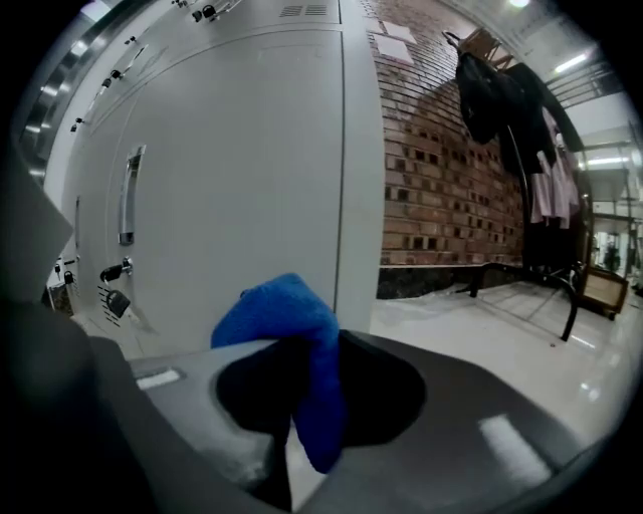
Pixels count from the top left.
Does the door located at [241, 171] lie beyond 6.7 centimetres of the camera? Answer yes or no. Yes.
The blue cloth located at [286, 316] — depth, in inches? 3.4 inches.
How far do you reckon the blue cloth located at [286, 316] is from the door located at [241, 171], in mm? 103 millimetres.
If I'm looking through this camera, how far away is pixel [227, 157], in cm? 9.0 centimetres.
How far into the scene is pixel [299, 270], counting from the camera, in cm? 10.3 centimetres.
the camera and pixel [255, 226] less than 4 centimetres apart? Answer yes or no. No.
